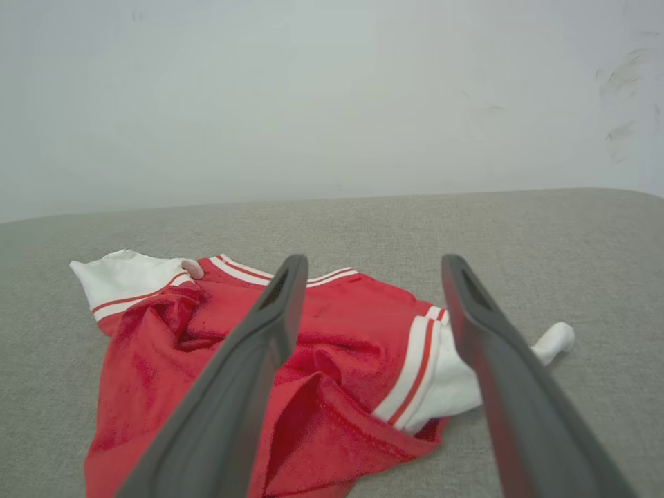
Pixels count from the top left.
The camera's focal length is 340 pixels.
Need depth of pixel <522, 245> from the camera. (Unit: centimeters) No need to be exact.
about 32cm
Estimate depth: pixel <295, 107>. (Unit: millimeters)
about 580mm
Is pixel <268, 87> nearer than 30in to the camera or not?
yes
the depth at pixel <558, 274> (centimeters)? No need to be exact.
about 28cm
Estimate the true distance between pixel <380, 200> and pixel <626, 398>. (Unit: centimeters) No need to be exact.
about 34cm
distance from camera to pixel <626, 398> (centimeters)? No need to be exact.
about 19cm
